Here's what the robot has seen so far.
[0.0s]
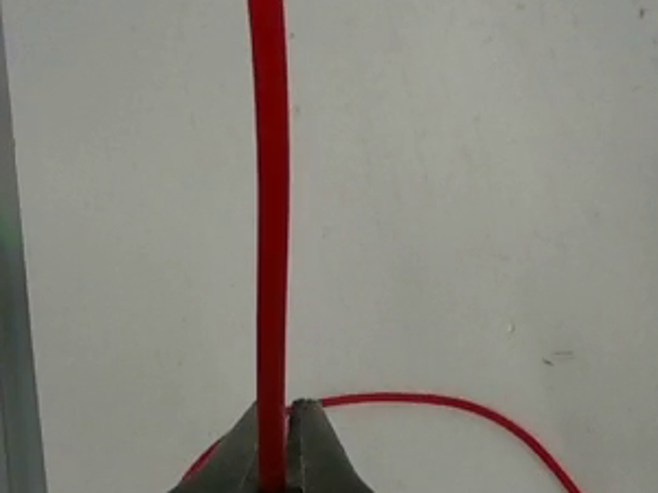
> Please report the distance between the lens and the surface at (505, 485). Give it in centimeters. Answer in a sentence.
Seen from the camera, the surface at (505, 485) lies at a depth of 27.1 cm.
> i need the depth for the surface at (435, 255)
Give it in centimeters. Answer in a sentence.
Along the camera's viewing axis, the surface at (435, 255) is 30.6 cm out.
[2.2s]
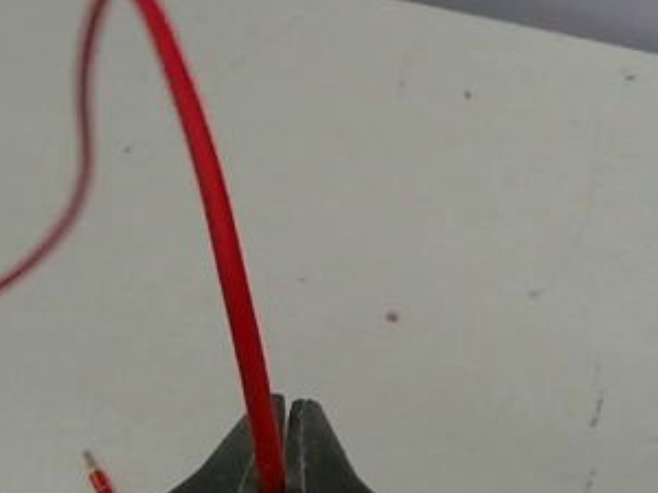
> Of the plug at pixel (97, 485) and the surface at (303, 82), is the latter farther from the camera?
yes
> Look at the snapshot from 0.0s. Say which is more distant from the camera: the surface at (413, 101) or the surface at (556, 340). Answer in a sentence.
In terms of distance to the camera, between the surface at (413, 101) and the surface at (556, 340) the larger belongs to the surface at (413, 101).
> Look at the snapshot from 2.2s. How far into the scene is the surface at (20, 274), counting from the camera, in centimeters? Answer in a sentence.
The scene depth at the surface at (20, 274) is 50.2 cm.
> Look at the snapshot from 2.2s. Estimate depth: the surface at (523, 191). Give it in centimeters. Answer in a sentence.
The scene depth at the surface at (523, 191) is 47.7 cm.
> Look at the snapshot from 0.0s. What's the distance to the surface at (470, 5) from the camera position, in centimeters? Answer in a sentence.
The surface at (470, 5) has a depth from the camera of 33.5 cm.
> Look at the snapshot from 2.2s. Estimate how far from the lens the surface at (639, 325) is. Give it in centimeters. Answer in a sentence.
From the lens, the surface at (639, 325) is about 42.2 cm away.
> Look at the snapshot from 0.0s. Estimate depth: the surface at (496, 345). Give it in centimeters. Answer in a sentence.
The scene depth at the surface at (496, 345) is 28.7 cm.
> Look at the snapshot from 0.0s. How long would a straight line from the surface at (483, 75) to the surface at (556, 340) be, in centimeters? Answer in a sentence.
The Euclidean distance from the surface at (483, 75) to the surface at (556, 340) measures 10.4 cm.
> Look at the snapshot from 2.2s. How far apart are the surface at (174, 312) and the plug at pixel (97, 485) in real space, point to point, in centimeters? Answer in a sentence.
In the real scene, the surface at (174, 312) and the plug at pixel (97, 485) are separated by 10.2 cm, point to point.
